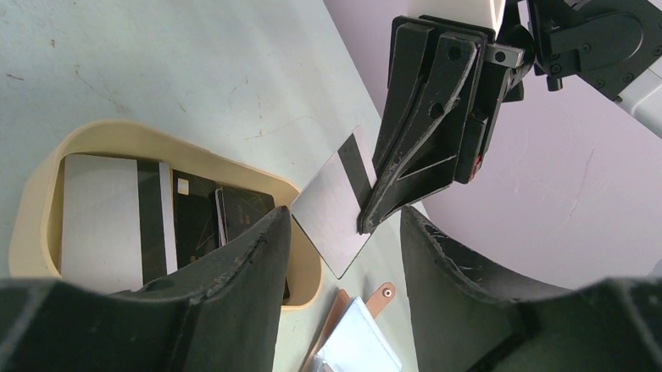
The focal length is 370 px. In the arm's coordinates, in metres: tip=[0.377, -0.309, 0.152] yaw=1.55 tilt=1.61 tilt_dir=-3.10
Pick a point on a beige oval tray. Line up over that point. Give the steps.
Beige oval tray: pixel (38, 194)
Where the gripper would land: (146, 301)
Error right in the picture ≈ -0.078 m
Error up in the picture ≈ 0.012 m
Picture right, in the arm's axes = (cos(yaw), sin(yaw)) = (cos(1.55), sin(1.55)) = (0.021, 1.000)
Picture up, in the arm's axes = (-sin(yaw), cos(yaw)) = (-1.000, 0.021)
Move = error right × picture right + error up × picture up = -0.078 × (0.021, 1.000) + 0.012 × (-1.000, 0.021) = (-0.014, -0.078) m
New position = tip + move = (0.377, -0.309) + (-0.014, -0.078) = (0.363, -0.387) m
Length of the move = √((-0.014)² + (-0.078)²) = 0.079 m
Already lined up (within 0.02 m)? 0.079 ≥ 0.02, so no
